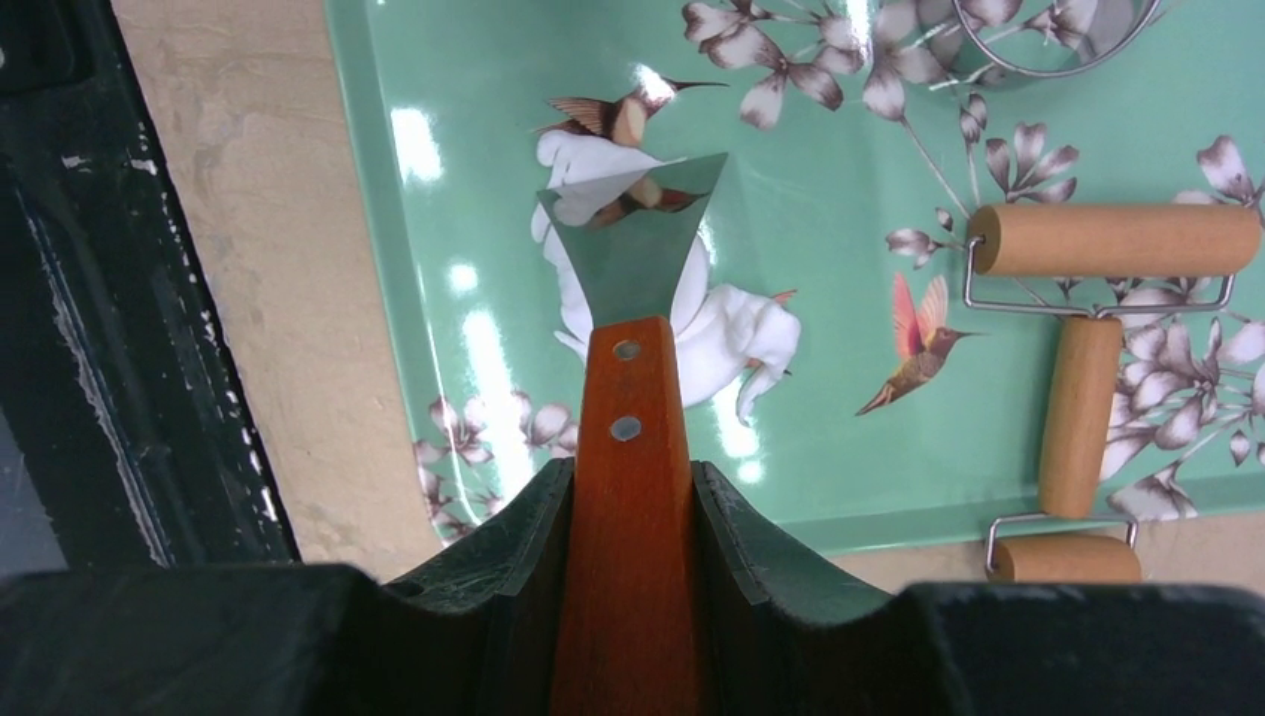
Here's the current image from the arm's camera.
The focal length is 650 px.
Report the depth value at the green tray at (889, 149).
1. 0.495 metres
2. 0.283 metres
2

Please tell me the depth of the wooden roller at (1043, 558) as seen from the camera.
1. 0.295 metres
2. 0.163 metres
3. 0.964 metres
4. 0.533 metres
1

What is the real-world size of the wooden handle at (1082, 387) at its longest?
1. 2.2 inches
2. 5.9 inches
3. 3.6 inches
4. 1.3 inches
3

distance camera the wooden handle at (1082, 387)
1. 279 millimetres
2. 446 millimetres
1

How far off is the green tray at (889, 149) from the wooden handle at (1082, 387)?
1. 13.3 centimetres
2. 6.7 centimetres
1

